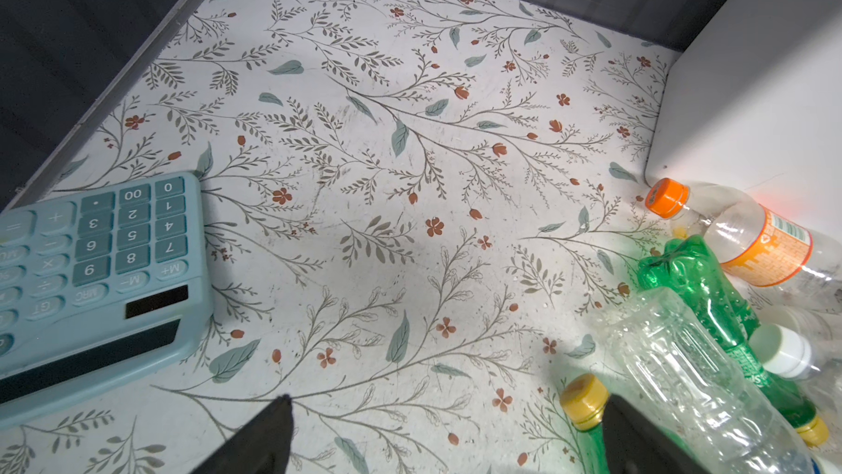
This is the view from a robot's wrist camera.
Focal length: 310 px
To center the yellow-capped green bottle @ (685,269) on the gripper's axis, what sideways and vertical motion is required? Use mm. right: 182, then down: 38
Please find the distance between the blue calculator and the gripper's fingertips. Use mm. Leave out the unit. 224
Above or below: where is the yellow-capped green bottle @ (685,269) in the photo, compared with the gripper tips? above
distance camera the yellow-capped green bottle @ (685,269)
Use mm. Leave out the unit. 235
